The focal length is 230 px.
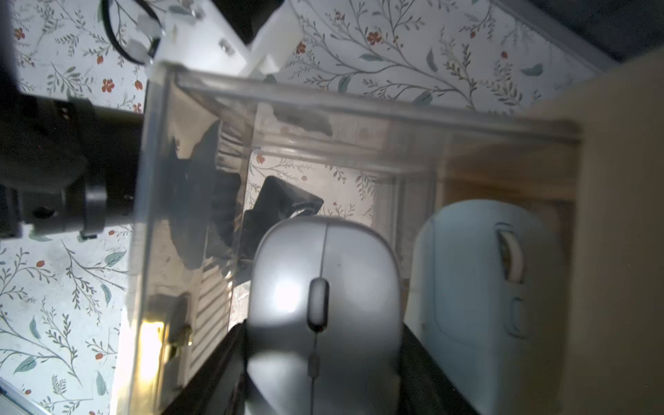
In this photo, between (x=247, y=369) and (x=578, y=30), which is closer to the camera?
(x=247, y=369)

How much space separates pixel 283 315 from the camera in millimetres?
77

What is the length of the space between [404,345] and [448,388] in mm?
19

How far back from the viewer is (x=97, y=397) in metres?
0.296

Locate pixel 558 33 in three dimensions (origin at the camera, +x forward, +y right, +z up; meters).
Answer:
(0.271, 0.277, 0.185)

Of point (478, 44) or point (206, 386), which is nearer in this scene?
point (206, 386)

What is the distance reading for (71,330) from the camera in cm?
29.5

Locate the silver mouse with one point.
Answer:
(324, 287)

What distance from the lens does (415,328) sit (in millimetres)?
104

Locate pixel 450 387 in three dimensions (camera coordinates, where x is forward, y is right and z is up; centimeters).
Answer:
(6.4, 3.5, -4.7)

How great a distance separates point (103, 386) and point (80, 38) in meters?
0.409

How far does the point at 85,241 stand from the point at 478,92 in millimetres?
511

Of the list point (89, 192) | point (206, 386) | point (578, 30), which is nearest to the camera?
point (206, 386)

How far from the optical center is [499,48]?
27.3 centimetres

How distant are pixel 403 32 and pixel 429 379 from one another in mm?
323

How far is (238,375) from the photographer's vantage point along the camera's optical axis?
7.1 cm

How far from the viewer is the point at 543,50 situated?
0.893 feet

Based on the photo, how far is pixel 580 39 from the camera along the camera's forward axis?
271 millimetres
